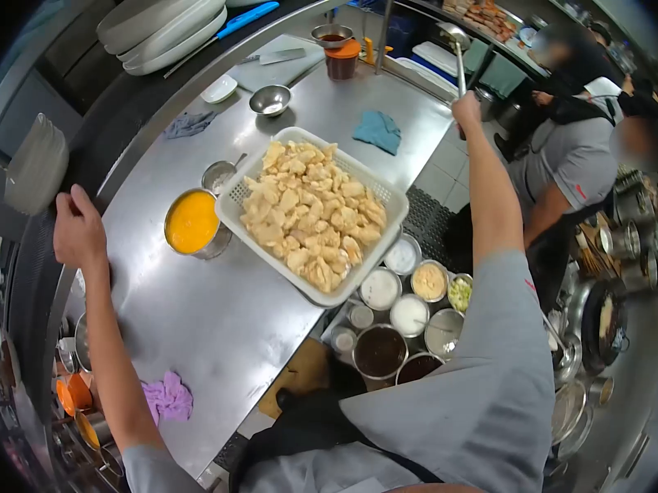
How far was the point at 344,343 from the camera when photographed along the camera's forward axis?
56.0 cm

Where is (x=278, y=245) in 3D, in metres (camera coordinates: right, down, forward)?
(-0.125, -0.003, 0.625)

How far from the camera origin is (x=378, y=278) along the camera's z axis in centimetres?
70.7

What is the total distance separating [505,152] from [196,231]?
7.849ft

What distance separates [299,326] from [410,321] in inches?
12.63

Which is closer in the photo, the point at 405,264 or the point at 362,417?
the point at 362,417

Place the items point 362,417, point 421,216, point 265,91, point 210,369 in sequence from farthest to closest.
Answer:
point 421,216, point 265,91, point 210,369, point 362,417

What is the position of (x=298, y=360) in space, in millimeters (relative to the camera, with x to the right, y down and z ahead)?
(-190, 698, 1436)

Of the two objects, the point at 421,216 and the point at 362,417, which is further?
the point at 421,216

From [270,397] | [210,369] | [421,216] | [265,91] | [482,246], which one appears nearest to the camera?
[482,246]

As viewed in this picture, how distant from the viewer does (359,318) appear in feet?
1.986

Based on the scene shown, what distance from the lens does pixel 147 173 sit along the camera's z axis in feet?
2.354

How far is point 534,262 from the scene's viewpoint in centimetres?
101.3

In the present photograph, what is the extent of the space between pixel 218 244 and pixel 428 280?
63.6 centimetres

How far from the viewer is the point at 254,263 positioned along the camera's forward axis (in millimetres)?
740

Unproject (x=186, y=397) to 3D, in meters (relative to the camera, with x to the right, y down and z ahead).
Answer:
(-0.462, 0.473, 0.603)

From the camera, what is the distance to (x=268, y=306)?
2.343 feet

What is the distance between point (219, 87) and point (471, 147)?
0.978 m

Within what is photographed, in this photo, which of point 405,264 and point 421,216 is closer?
point 405,264

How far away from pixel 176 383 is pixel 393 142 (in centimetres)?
106.4

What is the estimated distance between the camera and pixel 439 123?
83.1cm

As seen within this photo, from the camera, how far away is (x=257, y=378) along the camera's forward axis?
649 mm

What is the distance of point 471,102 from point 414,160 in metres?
0.365
